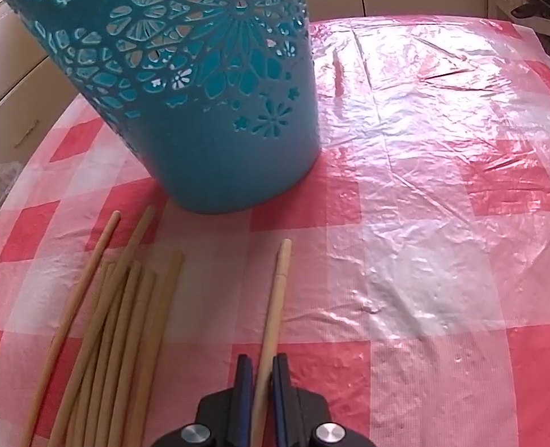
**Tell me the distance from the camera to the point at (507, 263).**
It's 12.4 centimetres away.

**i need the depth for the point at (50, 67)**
About 105.2 centimetres.

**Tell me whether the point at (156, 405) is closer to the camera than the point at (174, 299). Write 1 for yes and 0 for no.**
1

